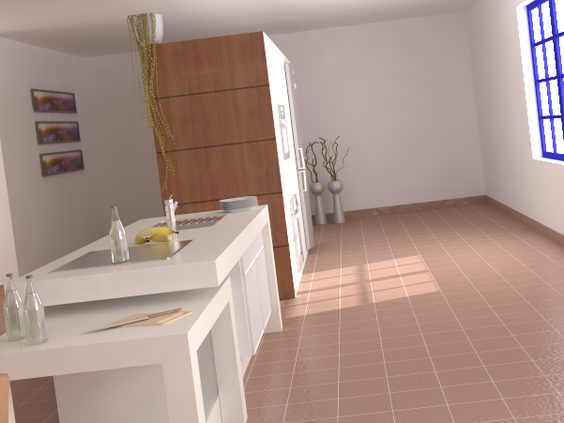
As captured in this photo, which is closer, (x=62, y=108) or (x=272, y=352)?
(x=272, y=352)

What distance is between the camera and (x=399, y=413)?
11.8ft

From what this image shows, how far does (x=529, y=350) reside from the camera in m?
4.22

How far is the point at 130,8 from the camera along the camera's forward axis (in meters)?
7.46

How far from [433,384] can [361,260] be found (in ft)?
12.0

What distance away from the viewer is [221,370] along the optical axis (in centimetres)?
369

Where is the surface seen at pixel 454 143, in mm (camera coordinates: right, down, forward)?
(2249, -890, 10707)

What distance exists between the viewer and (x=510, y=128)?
8.55 m

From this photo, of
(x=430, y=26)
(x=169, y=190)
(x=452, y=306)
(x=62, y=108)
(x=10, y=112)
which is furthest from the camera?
(x=430, y=26)

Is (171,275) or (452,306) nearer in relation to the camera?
(171,275)

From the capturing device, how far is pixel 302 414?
3750mm

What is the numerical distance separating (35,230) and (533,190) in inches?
198

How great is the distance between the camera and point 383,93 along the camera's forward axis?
35.1ft

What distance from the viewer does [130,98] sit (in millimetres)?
10953

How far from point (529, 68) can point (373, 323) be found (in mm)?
3613

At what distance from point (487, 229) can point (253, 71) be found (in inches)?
138

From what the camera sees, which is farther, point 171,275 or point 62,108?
point 62,108

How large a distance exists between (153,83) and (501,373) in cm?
346

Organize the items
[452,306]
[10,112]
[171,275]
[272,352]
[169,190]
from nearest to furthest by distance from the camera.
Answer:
1. [171,275]
2. [272,352]
3. [452,306]
4. [169,190]
5. [10,112]

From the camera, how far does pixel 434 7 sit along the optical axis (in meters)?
9.80

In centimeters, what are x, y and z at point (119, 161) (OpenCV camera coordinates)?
(-213, -66, 1106)

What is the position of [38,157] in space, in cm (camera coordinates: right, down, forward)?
(-259, -58, 898)

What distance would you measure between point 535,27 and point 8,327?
606 centimetres
